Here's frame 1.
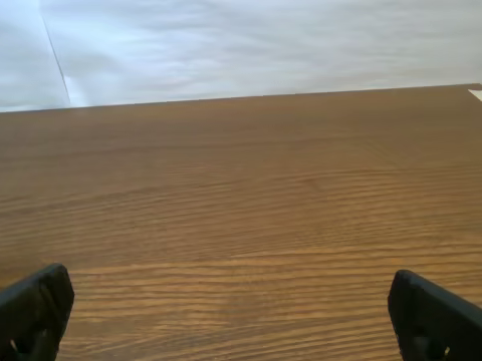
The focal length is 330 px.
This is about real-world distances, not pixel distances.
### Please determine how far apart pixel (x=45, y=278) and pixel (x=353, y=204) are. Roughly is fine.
14 inches

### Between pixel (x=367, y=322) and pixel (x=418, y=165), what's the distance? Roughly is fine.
10 inches

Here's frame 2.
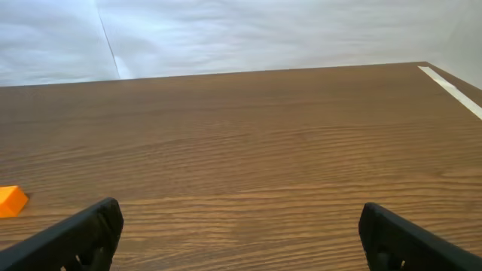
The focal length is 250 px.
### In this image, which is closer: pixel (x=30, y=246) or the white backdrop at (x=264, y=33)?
Pixel (x=30, y=246)

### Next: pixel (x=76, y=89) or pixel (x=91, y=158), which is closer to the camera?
Pixel (x=91, y=158)

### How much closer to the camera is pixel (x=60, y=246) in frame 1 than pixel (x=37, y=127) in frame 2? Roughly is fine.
5 inches

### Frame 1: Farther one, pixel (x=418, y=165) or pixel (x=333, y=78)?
Pixel (x=333, y=78)

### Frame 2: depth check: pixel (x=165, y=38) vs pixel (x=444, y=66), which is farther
Pixel (x=444, y=66)

